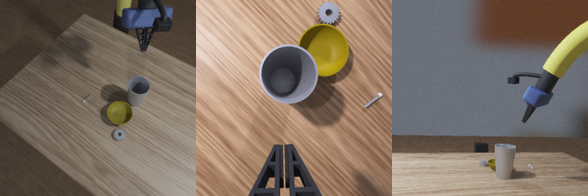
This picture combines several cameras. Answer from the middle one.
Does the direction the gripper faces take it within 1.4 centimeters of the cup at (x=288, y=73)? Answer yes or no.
no
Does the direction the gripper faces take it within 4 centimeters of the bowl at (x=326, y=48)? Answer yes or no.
no
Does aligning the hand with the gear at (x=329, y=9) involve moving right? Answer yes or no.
yes
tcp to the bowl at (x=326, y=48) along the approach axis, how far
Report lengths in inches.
around 9.7 inches
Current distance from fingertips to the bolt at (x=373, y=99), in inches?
around 11.2 inches
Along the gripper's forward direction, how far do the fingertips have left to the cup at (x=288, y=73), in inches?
around 8.6 inches
